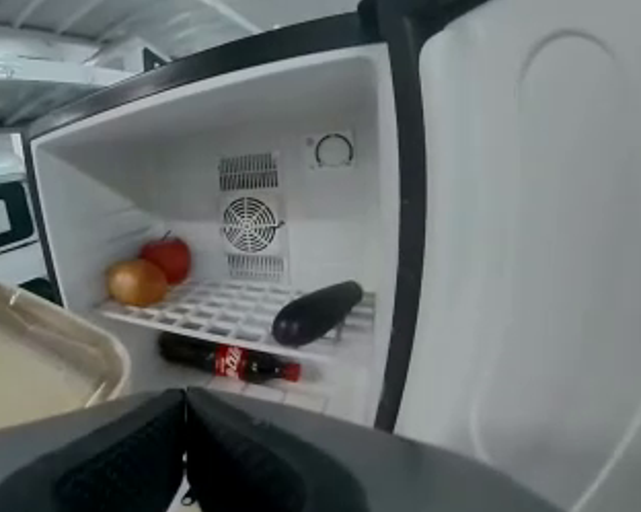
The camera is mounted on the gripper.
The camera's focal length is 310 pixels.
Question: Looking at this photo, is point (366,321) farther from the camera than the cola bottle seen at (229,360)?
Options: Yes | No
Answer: No

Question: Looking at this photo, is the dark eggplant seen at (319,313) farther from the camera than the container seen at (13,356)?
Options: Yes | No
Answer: Yes

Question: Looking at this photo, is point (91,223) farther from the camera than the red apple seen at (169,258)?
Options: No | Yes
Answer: No

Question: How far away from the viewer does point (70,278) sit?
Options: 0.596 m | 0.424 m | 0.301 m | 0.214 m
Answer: 0.301 m

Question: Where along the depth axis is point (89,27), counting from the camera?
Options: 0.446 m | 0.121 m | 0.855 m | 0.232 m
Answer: 0.855 m

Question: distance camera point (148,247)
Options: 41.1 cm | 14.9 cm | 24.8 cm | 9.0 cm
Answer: 41.1 cm

